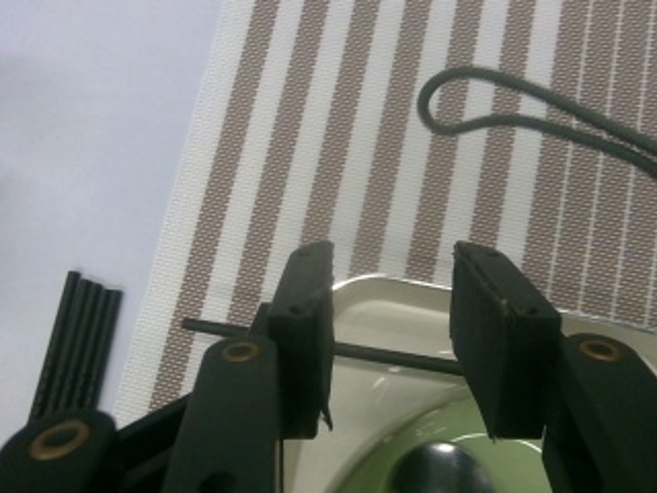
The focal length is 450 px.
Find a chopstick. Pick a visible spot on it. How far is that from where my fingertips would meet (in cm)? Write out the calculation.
Where the fingertips would meet: pixel (388, 273), depth ≈ 11.2 cm
Chopstick: pixel (79, 344), depth ≈ 18.3 cm
Ahead = object depth − fingertip depth = 18.3 − 11.2 = 7.1 cm
Right of the fingertips ≈ -12.2 cm
Down from the fingertips ≈ 3.3 cm
Distance = √(ahead² + right² + down²) = √(7.1² + (-12.2)² + 3.3²) = 14.5 cm
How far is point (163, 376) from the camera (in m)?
0.181
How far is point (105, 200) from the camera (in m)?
0.194
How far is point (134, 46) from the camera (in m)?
0.203
